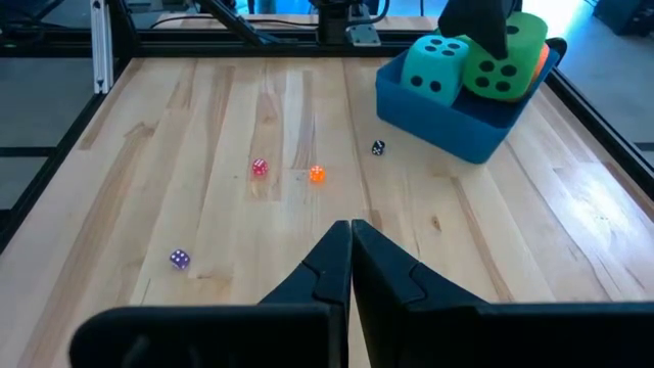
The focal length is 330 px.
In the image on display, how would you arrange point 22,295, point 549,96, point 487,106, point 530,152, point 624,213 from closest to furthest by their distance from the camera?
point 22,295, point 624,213, point 530,152, point 487,106, point 549,96

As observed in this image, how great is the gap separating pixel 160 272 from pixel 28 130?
0.327 m

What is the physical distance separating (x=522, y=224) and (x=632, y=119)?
2351mm

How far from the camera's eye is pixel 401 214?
0.375 meters

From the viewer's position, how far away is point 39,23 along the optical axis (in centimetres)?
60.0

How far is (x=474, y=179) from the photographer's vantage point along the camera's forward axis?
414 millimetres

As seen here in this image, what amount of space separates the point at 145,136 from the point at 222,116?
10.5cm

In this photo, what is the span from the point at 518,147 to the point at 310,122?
292 millimetres

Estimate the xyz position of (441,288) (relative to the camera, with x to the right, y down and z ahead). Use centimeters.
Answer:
(2.2, 2.1, 6.4)

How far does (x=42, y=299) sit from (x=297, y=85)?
417 millimetres

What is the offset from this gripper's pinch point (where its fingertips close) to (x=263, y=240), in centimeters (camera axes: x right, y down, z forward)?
(-7.5, 4.2, 23.6)

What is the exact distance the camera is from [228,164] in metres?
0.418

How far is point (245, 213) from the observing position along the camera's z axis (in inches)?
14.51

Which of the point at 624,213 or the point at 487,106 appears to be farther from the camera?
the point at 487,106

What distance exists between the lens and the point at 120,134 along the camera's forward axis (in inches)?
17.63

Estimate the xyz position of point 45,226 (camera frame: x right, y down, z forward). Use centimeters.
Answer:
(-29.5, 4.6, 34.6)

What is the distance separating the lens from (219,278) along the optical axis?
31.6 centimetres

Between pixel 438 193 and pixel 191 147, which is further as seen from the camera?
pixel 191 147

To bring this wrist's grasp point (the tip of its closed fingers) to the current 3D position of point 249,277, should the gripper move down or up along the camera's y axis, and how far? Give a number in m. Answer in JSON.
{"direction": "down", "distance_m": 0.072}

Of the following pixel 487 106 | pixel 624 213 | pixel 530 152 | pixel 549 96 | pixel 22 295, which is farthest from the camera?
pixel 549 96

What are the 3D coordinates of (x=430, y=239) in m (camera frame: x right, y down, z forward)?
(0.112, 0.061, 0.353)

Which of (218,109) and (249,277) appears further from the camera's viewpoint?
(218,109)

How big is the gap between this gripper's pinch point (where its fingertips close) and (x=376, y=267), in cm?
3.4

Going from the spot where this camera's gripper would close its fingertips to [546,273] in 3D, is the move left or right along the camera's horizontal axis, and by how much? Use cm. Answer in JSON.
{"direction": "right", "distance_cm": 21.1}

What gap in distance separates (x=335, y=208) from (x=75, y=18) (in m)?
0.624

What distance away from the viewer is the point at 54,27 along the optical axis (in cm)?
59.8

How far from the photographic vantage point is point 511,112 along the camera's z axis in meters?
0.484
